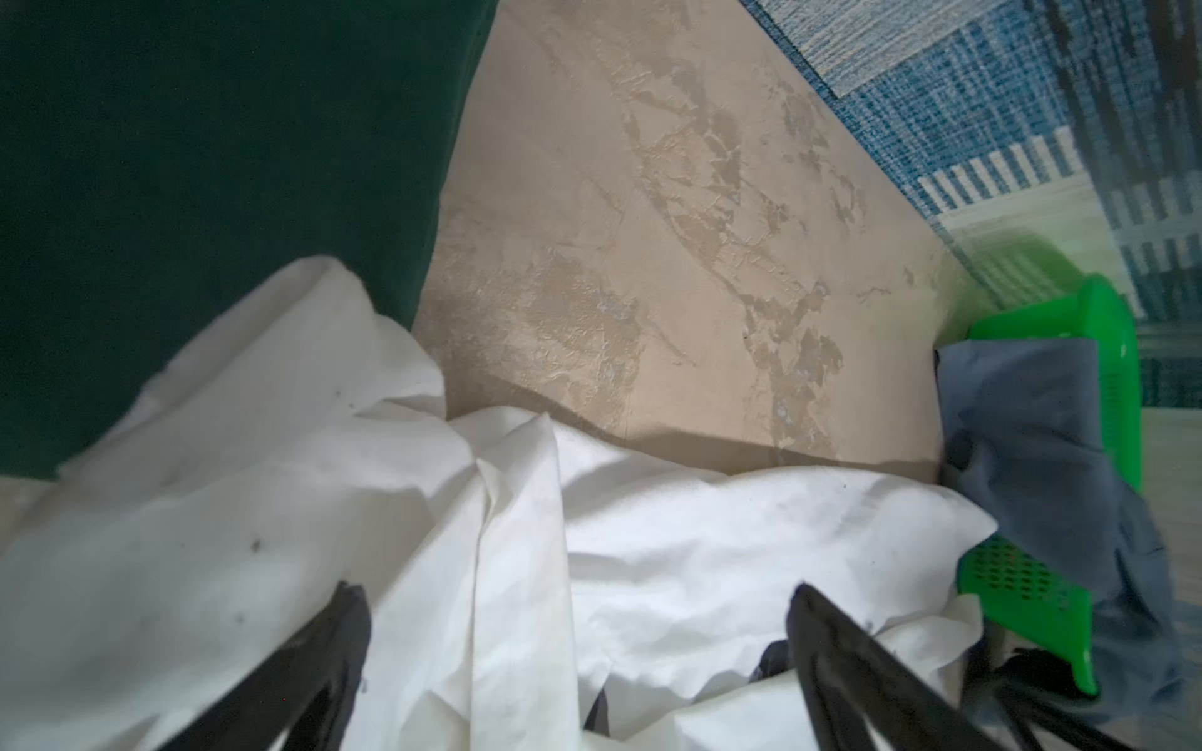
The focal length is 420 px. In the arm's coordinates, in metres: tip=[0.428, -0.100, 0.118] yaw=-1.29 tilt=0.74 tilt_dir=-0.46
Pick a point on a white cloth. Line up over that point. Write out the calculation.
White cloth: at (561, 564)
Where the gripper would land: (488, 535)
Error right in the image ≈ 0.033 m
Error up in the image ≈ -0.018 m
Image right, in the arm's axes = (cos(yaw), sin(yaw)) = (cos(-1.29), sin(-1.29)) = (0.277, -0.961)
Image up, in the arm's axes = (-sin(yaw), cos(yaw)) = (0.961, 0.277)
Move = error right × image right + error up × image up = 0.033 × (0.277, -0.961) + (-0.018) × (0.961, 0.277) = (-0.008, -0.037) m
Goal = tip + move = (0.428, -0.100) + (-0.008, -0.037) = (0.420, -0.137) m
Distance to move = √((-0.008)² + (-0.037)²) = 0.038 m
Lined up before moving (within 0.02 m)? 0.038 ≥ 0.02, so no
